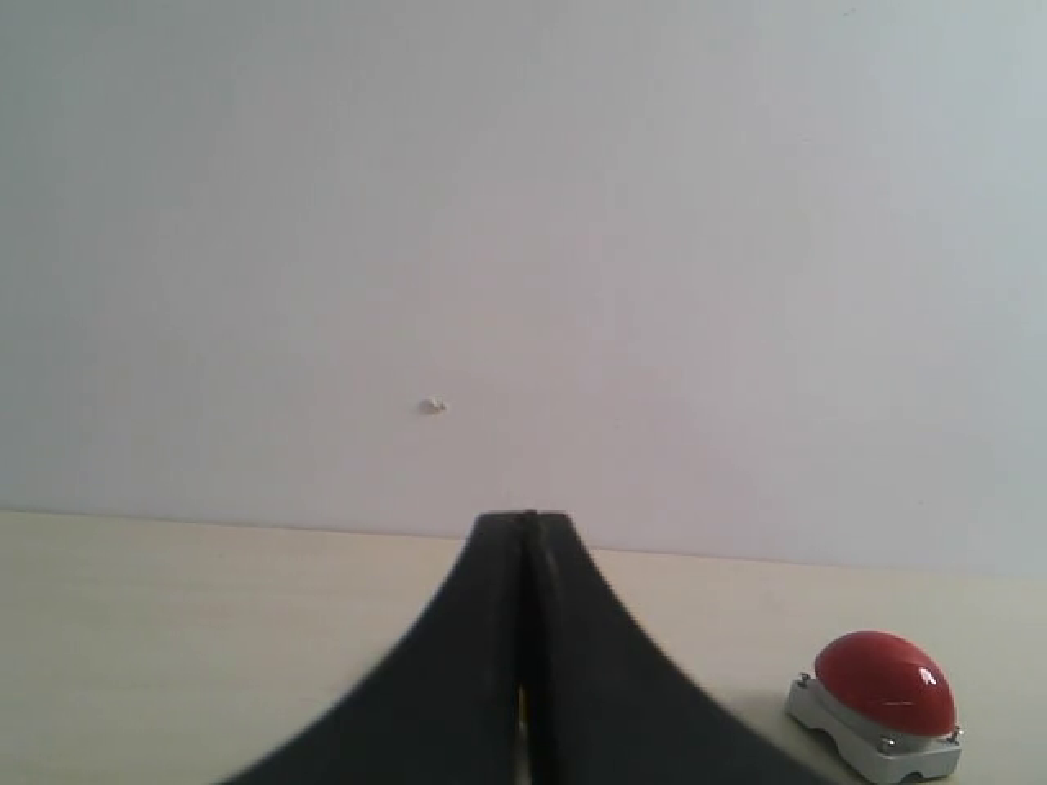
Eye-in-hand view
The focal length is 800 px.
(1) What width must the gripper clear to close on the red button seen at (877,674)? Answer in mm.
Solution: 55 millimetres
